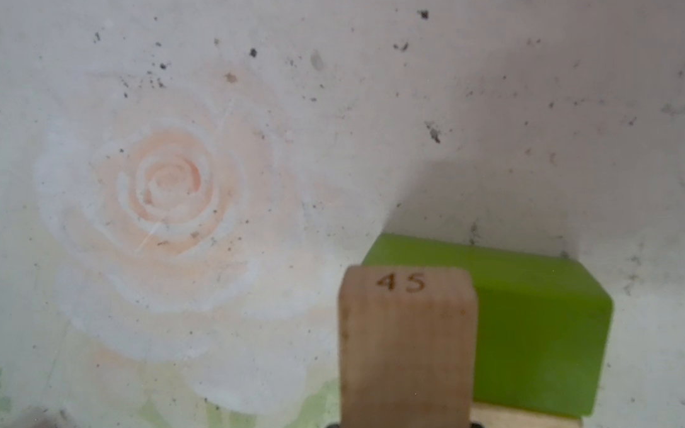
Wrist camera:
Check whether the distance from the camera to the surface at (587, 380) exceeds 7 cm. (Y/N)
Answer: Y.
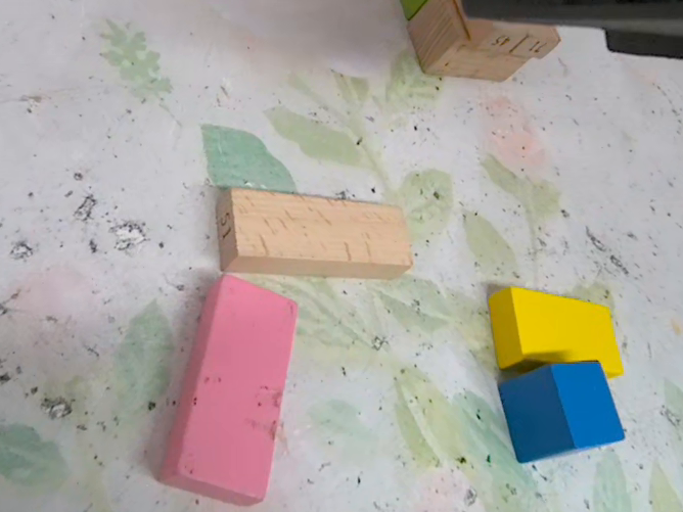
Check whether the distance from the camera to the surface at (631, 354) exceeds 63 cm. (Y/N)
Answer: N.
